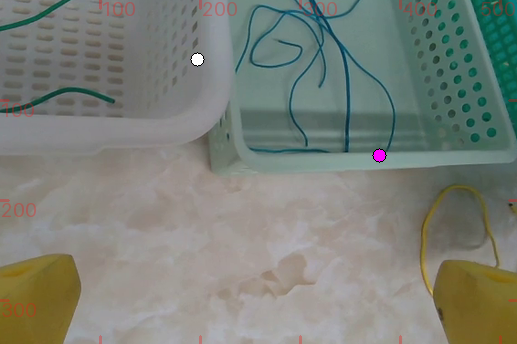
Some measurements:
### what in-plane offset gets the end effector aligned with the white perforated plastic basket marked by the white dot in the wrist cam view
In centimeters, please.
Left: 3.3 cm, up: 2.8 cm.

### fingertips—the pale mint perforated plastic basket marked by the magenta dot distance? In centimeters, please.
16.6 cm.

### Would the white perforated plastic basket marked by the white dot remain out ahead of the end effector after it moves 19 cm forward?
No.

